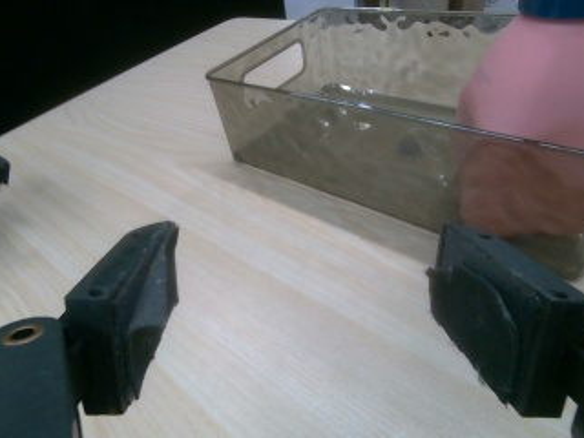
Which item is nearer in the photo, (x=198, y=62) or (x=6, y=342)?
(x=6, y=342)

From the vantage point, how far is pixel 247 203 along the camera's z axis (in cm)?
29.7

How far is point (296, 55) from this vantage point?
0.49 meters

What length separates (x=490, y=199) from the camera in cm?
20.6

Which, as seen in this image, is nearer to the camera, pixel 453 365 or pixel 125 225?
pixel 453 365

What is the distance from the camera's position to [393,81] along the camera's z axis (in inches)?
14.58

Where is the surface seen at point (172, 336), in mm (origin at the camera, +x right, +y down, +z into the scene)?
(-68, 67, 221)

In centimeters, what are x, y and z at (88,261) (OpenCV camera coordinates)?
(-14.7, 3.1, 27.8)

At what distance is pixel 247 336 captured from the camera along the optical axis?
0.701 feet

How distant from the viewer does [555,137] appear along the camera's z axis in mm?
176

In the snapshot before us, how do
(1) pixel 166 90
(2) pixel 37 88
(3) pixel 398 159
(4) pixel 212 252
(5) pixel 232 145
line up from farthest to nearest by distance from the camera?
(2) pixel 37 88 > (1) pixel 166 90 > (5) pixel 232 145 > (4) pixel 212 252 > (3) pixel 398 159

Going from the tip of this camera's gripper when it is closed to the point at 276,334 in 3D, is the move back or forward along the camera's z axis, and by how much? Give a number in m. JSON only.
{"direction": "forward", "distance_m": 0.100}

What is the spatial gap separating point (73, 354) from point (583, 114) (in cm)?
20.1

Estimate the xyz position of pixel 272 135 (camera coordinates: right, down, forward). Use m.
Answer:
(-0.014, -0.059, 0.284)

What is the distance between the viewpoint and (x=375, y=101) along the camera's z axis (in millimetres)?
378

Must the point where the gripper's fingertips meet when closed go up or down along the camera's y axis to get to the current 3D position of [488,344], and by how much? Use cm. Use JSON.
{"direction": "down", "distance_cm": 1.8}

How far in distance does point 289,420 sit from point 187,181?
0.705 feet

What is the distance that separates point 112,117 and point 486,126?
408 millimetres

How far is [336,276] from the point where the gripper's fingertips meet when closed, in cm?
12.7

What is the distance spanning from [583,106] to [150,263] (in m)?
0.18

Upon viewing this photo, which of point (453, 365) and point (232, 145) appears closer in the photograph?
point (453, 365)

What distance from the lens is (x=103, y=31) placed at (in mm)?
1020

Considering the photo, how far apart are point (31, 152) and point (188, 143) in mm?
196

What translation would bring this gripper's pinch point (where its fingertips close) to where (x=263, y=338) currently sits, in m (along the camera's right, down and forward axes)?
(-0.017, 0.057, 0.099)

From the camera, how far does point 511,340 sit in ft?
0.24

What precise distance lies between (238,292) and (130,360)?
16.9 cm

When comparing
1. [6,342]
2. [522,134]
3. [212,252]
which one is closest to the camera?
[6,342]
